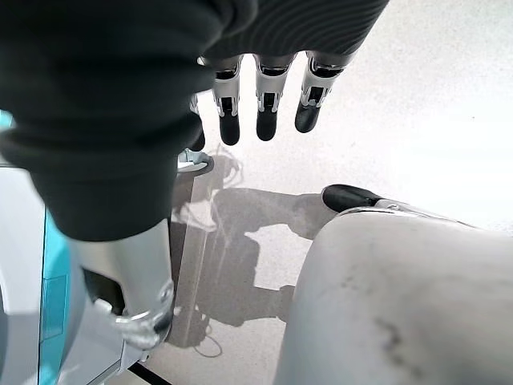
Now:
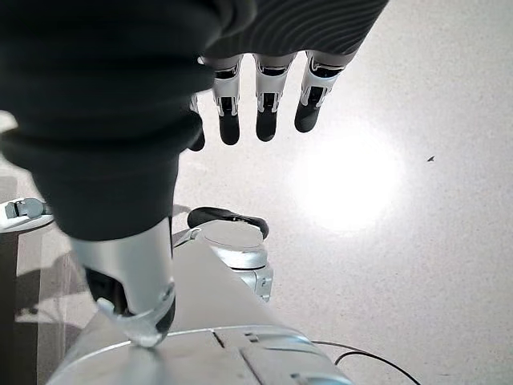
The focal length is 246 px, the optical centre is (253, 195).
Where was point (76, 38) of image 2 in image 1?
on the gripper
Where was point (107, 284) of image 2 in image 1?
on the gripper
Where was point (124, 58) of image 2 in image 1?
on the gripper
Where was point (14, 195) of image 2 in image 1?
hidden
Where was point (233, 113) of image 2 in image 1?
on the gripper
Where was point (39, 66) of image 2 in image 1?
on the gripper
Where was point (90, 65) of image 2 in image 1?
on the gripper
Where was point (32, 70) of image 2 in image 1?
on the gripper
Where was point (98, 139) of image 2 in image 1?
on the gripper
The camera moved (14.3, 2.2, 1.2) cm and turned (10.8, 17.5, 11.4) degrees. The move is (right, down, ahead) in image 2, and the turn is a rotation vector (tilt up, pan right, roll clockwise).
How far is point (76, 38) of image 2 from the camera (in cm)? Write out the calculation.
Match in image 1: it moves with the camera, so can't triangulate
Depth ≈ 3.9 cm
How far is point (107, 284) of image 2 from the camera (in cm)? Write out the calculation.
Match in image 1: it moves with the camera, so can't triangulate
Depth ≈ 6.0 cm
